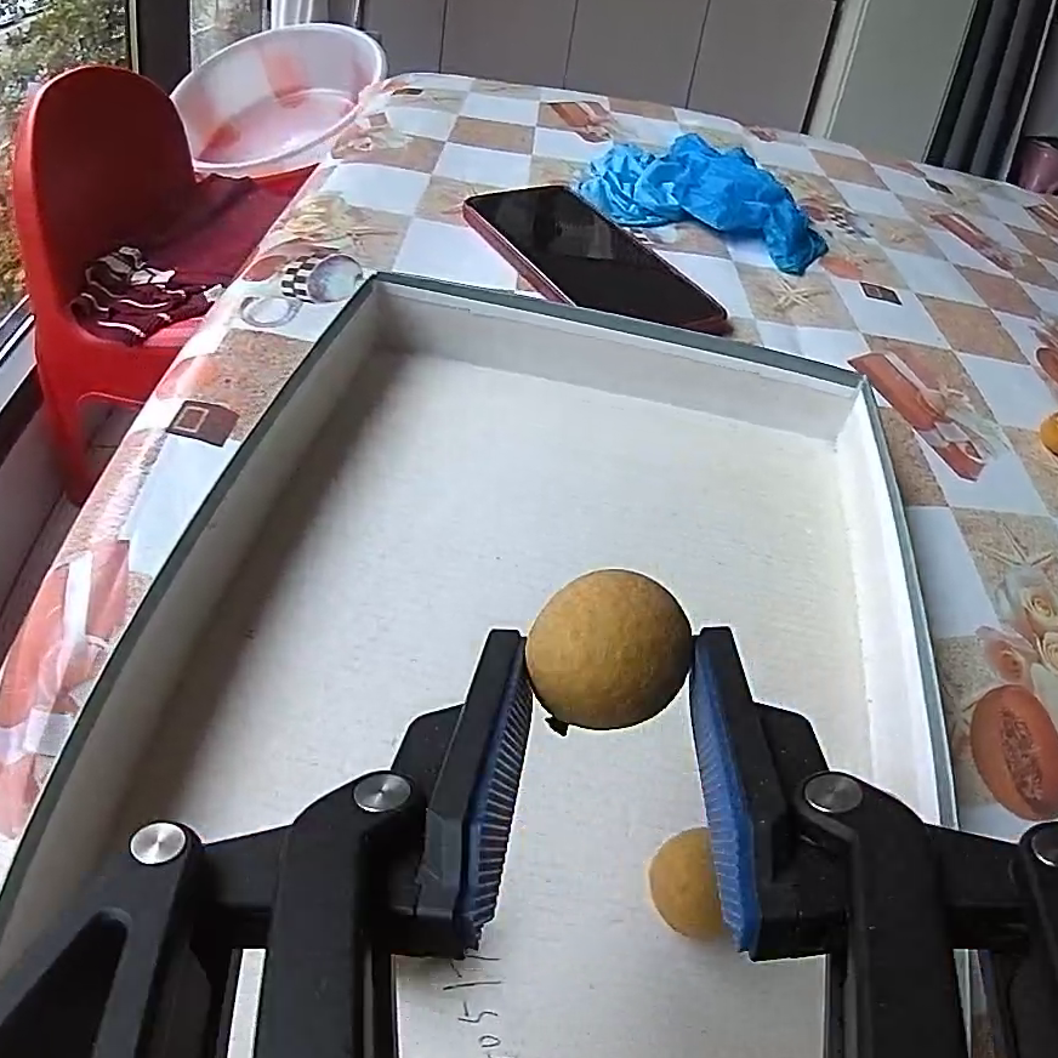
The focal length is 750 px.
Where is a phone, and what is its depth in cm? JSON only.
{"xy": [559, 244], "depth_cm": 39.3}
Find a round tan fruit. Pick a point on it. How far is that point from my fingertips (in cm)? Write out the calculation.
Where the fingertips would meet: at (611, 654), depth ≈ 13.1 cm
Round tan fruit: at (607, 649), depth ≈ 10.7 cm
Forward = object depth − fingertip depth = 10.7 − 13.1 = -2.4 cm
Right of the fingertips ≈ -0.1 cm
Down from the fingertips ≈ -0.7 cm
Straight-line distance = √(forward² + right² + down²) = √((-2.4)² + (-0.1)² + (-0.7)²) = 2.5 cm
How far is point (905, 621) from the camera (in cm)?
21.2
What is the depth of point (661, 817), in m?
0.18
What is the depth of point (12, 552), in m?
0.72
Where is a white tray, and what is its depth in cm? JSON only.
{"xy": [459, 453], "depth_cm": 26.9}
